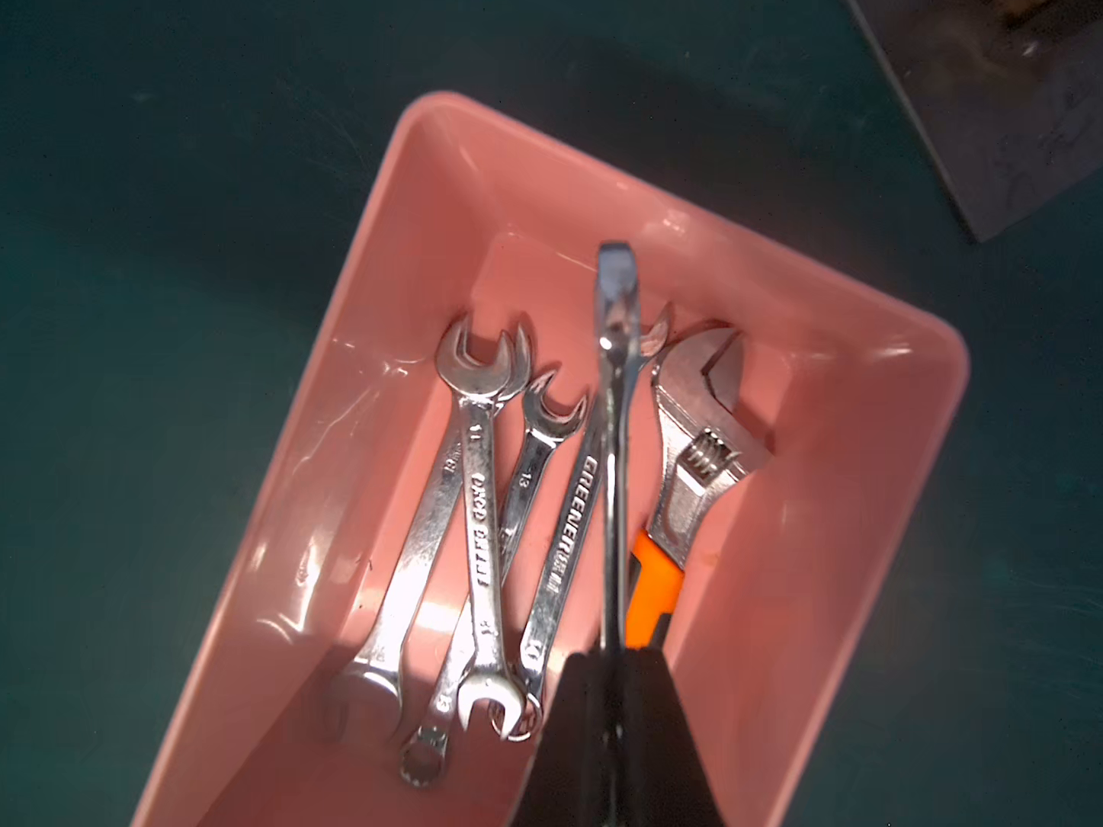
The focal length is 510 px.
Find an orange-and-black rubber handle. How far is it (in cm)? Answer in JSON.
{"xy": [661, 577], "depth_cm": 21.2}
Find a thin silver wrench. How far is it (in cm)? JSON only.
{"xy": [478, 379], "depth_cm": 20.4}
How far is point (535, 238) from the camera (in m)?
0.20
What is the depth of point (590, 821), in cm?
6.0
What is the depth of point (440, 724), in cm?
21.5
